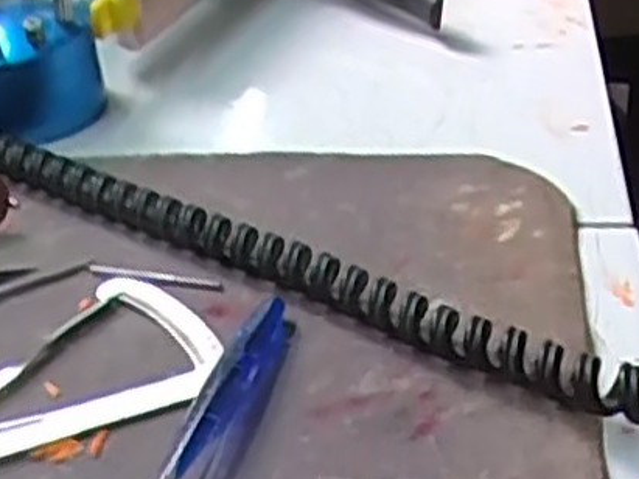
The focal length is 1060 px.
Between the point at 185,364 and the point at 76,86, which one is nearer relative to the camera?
the point at 185,364

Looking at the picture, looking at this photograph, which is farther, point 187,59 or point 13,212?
point 187,59

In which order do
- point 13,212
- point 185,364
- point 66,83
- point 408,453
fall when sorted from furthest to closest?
point 66,83 > point 13,212 > point 185,364 > point 408,453

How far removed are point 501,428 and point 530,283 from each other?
60mm

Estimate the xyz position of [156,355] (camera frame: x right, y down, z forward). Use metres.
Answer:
(-0.046, 0.033, 0.300)

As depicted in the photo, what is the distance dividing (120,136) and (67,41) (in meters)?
0.04

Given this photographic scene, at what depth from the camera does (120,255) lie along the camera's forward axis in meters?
0.34

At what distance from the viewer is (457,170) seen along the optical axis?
359 millimetres

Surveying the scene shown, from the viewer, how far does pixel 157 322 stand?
1.013 ft

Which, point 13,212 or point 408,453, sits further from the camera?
point 13,212

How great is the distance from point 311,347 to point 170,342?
4.1 centimetres

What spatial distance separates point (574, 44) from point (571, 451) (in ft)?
0.79

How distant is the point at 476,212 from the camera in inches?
13.43

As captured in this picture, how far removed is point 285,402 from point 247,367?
13 millimetres

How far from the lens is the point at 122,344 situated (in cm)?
30.7

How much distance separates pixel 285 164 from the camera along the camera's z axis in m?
0.37

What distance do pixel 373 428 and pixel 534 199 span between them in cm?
11.3

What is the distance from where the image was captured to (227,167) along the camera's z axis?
37.4cm

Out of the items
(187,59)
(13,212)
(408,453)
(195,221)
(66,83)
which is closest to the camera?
(408,453)

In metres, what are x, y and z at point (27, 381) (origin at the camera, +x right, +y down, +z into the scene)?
(-0.080, 0.039, 0.294)

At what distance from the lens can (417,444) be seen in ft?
0.86

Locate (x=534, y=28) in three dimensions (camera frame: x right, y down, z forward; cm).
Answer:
(9.2, -9.0, 45.0)

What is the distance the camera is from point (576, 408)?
26.2 cm
